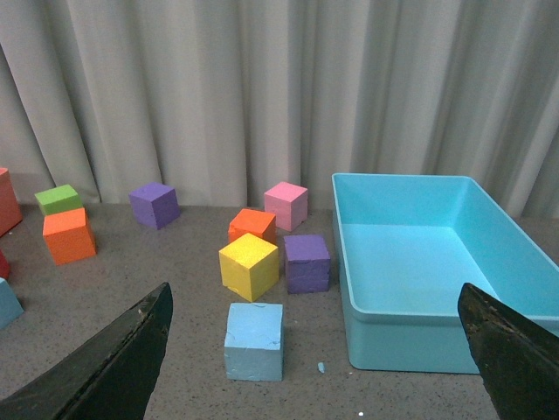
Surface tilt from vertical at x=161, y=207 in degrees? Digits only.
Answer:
2
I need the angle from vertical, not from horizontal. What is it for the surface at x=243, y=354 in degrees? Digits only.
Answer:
1
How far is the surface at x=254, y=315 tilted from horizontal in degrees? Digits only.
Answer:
4
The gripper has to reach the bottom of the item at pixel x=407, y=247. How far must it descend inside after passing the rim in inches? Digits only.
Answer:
3.9
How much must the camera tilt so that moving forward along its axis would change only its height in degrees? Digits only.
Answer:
60
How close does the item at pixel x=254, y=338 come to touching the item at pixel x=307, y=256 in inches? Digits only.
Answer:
3.0
